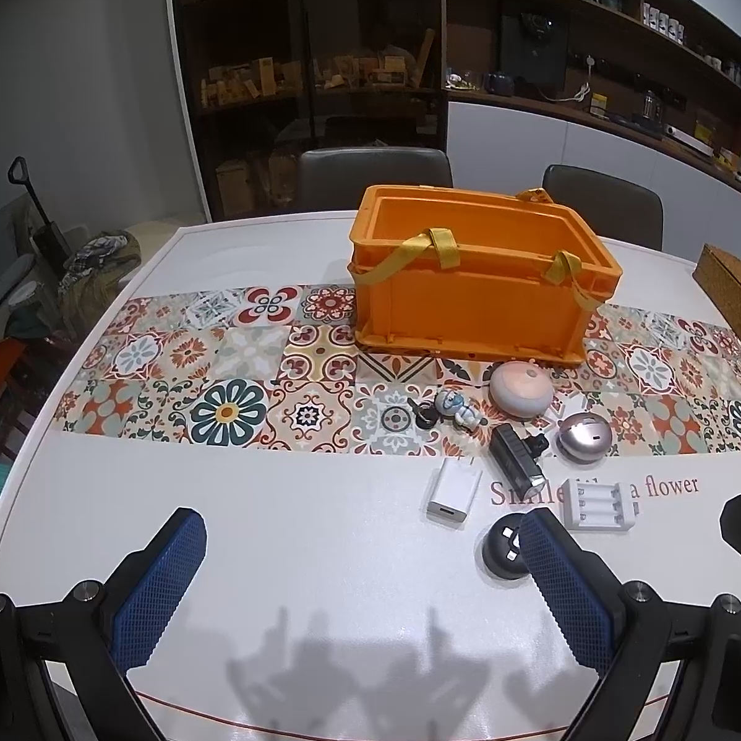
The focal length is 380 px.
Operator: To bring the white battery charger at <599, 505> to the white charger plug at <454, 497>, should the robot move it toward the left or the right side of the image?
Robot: left
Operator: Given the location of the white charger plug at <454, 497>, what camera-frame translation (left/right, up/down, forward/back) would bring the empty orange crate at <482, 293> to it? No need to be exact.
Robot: left by 5cm, down by 20cm and back by 6cm
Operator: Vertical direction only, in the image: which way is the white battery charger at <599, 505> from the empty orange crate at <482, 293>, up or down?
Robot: down
